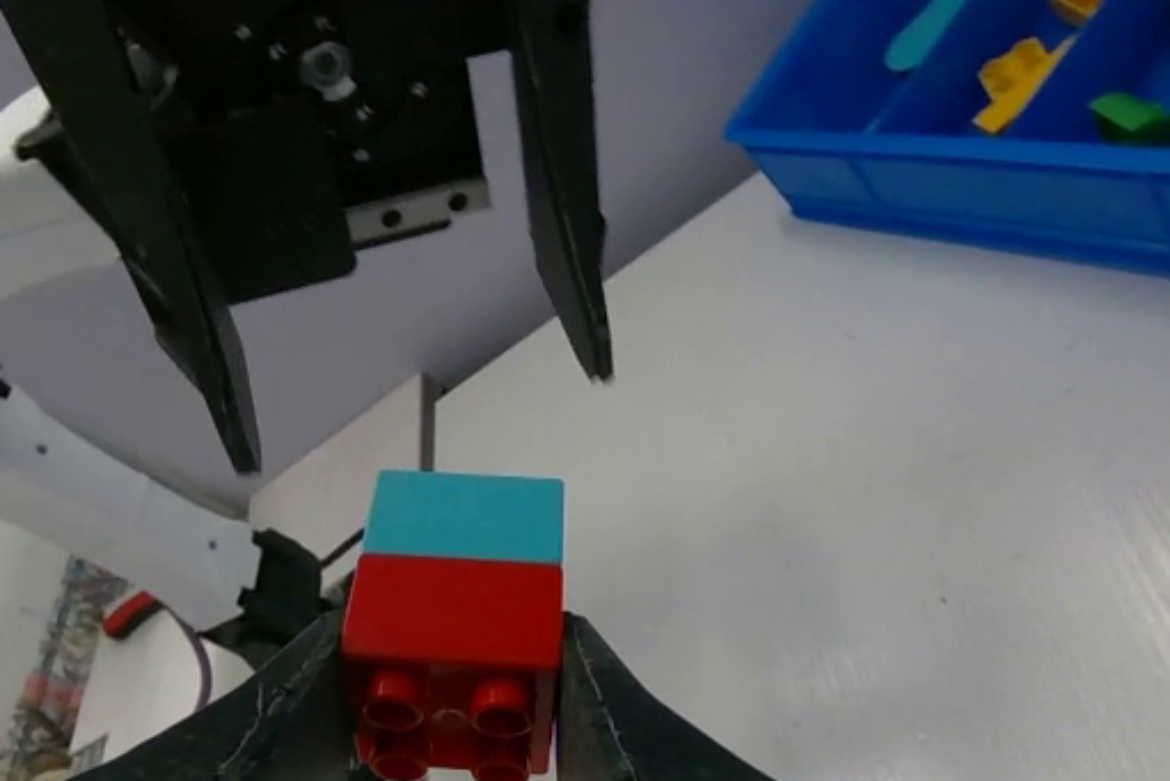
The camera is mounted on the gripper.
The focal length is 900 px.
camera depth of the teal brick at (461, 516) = 14.6 cm.
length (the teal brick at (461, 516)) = 3.1 cm.
